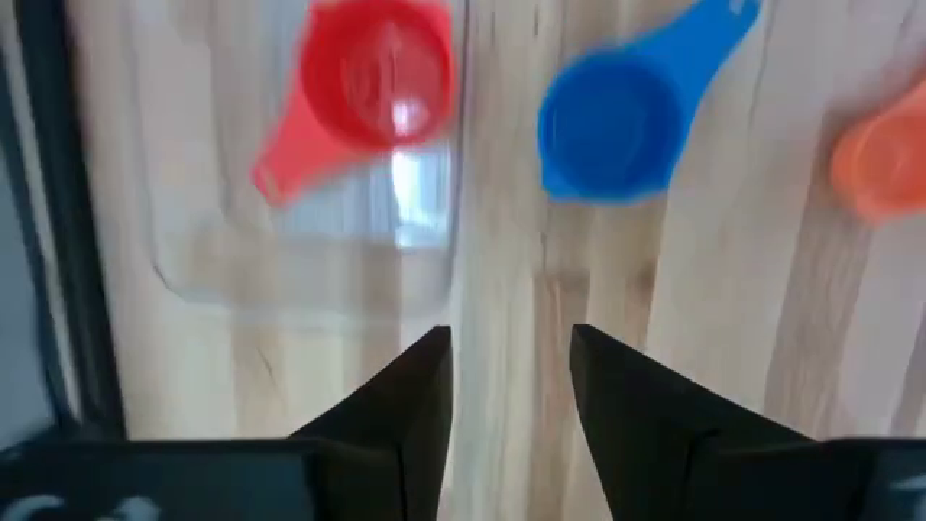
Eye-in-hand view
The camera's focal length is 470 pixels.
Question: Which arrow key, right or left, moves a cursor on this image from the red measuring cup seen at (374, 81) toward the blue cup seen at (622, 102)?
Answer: right

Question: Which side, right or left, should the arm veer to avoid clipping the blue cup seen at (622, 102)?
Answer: left

